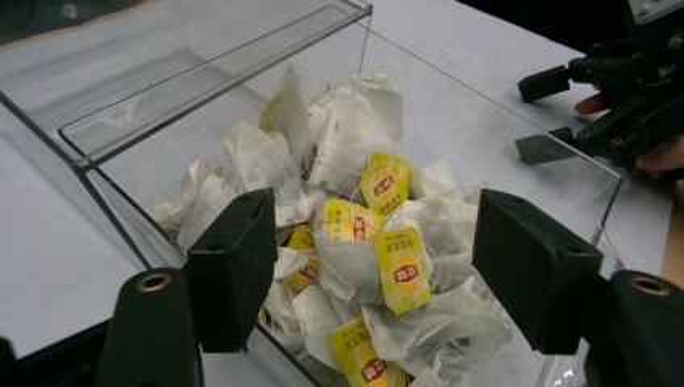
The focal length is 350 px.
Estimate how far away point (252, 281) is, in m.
0.08
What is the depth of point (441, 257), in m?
0.16
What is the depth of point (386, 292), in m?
0.14
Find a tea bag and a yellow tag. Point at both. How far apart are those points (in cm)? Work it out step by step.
Tea bag: at (216, 194), depth ≈ 16.1 cm
Yellow tag: at (400, 252), depth ≈ 14.6 cm
Gap in the image plane ≈ 8.5 cm
Depth gap = 16.1 − 14.6 = 1.5 cm
Straight-line distance = √(gap in the image plane² + depth gap²) = √(8.5² + 1.5²) = 8.6 cm
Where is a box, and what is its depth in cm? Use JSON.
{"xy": [115, 123], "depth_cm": 11.5}
